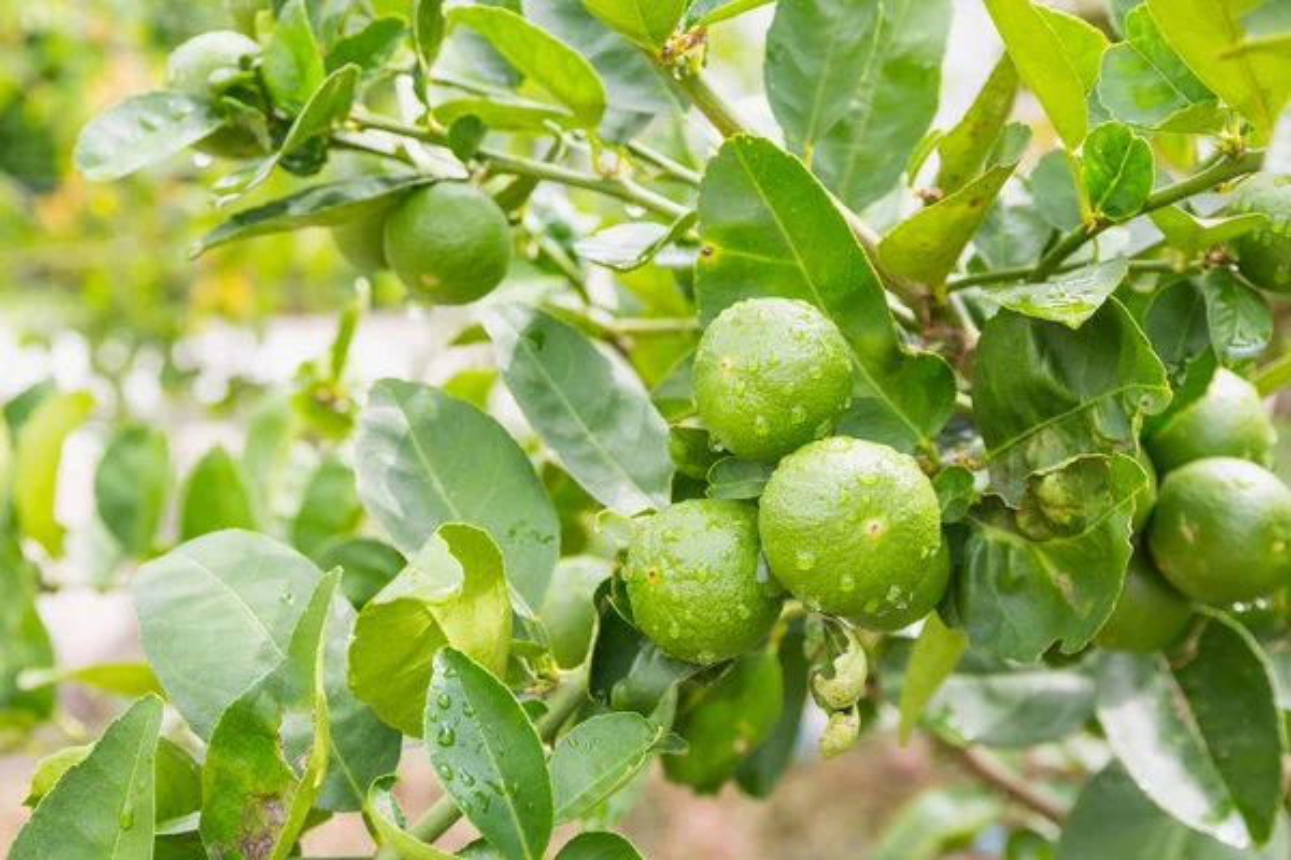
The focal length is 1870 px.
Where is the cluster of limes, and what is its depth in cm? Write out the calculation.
Pixel: (801, 510)
Opposite edges: (754, 643), (805, 304)
Size in pixels = sqrt((805 - 754)^2 + (643 - 304)^2) = 343 px
Real size: about 8.4 cm
Distance from the camera = focal length * real size / size in pixels = 1870 * 8.4 / 343 = 45.8 cm
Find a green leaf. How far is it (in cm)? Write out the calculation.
Pixel: (814, 269)
Opposite edges: (713, 160), (937, 431)
Size in pixels = sqrt((937 - 713)^2 + (431 - 160)^2) = 352 px
Real size: about 9.1 cm
Distance from the camera = focal length * real size / size in pixels = 1870 * 9.1 / 352 = 48.3 cm
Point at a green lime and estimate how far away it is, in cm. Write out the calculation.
Pixel: (850, 527)
Opposite edges: (782, 461), (917, 594)
Size in pixels = sqrt((917 - 782)^2 + (594 - 461)^2) = 190 px
Real size: about 4.6 cm
Distance from the camera = focal length * real size / size in pixels = 1870 * 4.6 / 190 = 45.3 cm
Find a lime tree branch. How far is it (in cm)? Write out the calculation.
Pixel: (1154, 205)
Opposite edges: (1031, 276), (1261, 151)
Size in pixels = sqrt((1261 - 1031)^2 + (276 - 151)^2) = 262 px
Real size: about 6.9 cm
Distance from the camera = focal length * real size / size in pixels = 1870 * 6.9 / 262 = 49.2 cm
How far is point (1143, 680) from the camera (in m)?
0.597
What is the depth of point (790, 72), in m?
0.550
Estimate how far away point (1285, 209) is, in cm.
47.8
